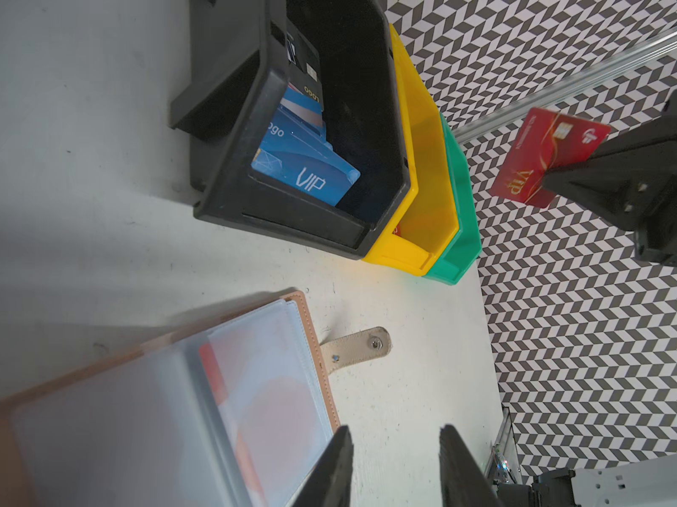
[request] How far back is the point at (372, 442) relative to the point at (650, 133), as seen by the camera?
[reply] The camera's distance to the point at (372, 442) is greater than its distance to the point at (650, 133) by 68 millimetres.
[request] please estimate depth for the red card @ (538, 153)
[reply] From where the picture was taken, the red card @ (538, 153) is about 203 millimetres away.
[request] What distance separates the point at (155, 88) from the camera?
[reply] Relative to the camera, the point at (155, 88) sits at a depth of 164 millimetres.
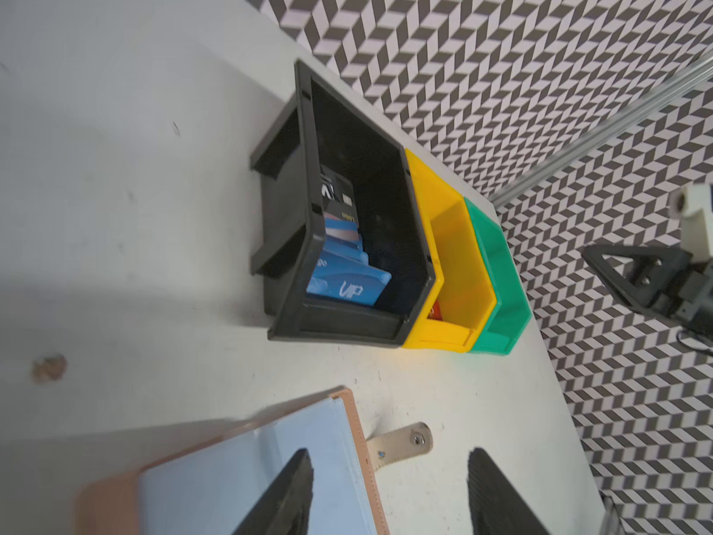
[request] How far back is the blue card @ (347, 290) relative to the point at (256, 392), as seen by the camera?
[reply] The camera's distance to the blue card @ (347, 290) is greater than its distance to the point at (256, 392) by 48 millimetres.
[request] please estimate depth for the point at (238, 61)
[reply] From where the picture was taken, the point at (238, 61) is about 309 millimetres away.
[request] What distance separates the point at (94, 273) from the camera?
[reply] Relative to the camera, the point at (94, 273) sits at a depth of 160 millimetres.
